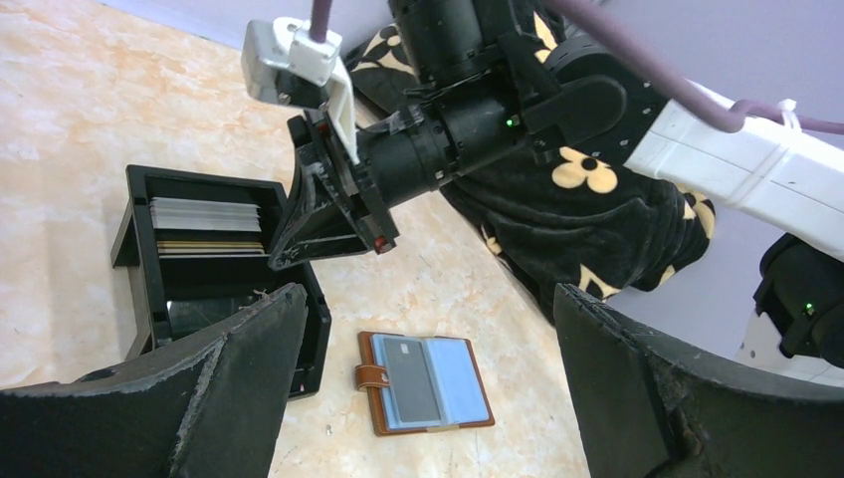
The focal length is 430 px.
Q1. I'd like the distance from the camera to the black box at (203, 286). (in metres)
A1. 0.339

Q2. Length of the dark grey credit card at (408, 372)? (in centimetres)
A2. 8.5

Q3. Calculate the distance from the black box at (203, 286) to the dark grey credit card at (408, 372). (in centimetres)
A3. 21.0

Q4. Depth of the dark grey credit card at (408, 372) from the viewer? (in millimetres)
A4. 436

